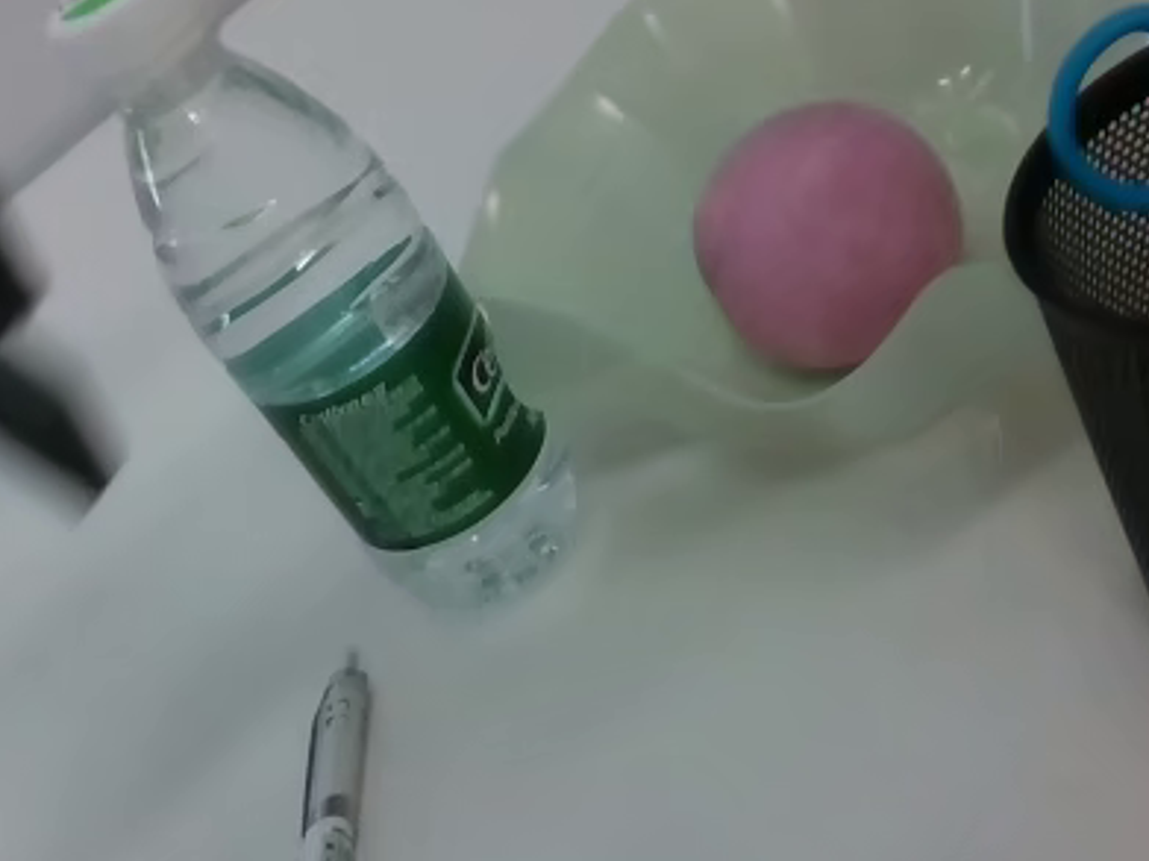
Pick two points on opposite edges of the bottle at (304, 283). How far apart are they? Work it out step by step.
Real span: about 5.8 cm
Edges: (211, 351), (411, 206)
Span in pixels = sqrt((411 - 211)^2 + (351 - 206)^2) = 247 px
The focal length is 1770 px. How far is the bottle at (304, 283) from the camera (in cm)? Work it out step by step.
Depth = focal length * real span / span in pixels = 1770 * 5.8 / 247 = 41.6 cm
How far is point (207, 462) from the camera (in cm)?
59.1
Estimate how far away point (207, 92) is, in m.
0.388
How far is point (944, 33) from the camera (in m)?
0.503
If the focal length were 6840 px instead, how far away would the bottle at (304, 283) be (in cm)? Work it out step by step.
Depth = focal length * real span / span in pixels = 6840 * 5.8 / 247 = 160.6 cm
